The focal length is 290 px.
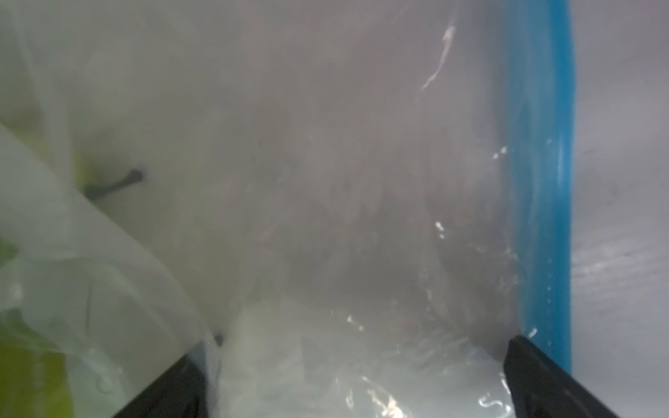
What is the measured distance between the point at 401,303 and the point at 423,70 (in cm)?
7.1

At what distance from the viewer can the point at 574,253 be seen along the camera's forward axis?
8.1 cm

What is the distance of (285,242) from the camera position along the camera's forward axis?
0.356 ft

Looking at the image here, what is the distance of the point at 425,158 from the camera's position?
0.088m

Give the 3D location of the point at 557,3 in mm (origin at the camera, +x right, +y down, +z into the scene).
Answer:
(56, -48, 65)

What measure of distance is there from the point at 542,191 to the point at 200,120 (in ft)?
0.378

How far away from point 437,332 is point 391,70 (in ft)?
0.268

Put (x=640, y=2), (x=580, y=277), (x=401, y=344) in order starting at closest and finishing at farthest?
(x=640, y=2), (x=580, y=277), (x=401, y=344)

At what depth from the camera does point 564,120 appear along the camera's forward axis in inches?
2.81

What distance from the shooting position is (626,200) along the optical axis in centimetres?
7.4

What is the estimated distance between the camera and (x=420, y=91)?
8.3cm

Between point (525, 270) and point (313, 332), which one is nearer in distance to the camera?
point (525, 270)

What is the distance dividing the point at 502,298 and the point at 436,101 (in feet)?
0.202

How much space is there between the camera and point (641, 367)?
0.083 meters

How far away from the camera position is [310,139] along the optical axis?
9.8 cm

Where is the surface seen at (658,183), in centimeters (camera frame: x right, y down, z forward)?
(8.8, -0.6, 7.0)

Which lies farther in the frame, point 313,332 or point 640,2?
point 313,332

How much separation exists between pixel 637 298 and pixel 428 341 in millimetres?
63

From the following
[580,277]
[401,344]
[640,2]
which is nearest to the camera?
[640,2]

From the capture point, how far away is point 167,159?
117mm

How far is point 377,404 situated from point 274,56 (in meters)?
0.120

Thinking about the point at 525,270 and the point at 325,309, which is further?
the point at 325,309

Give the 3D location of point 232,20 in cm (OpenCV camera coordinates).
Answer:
(-3.3, -5.9, 9.6)
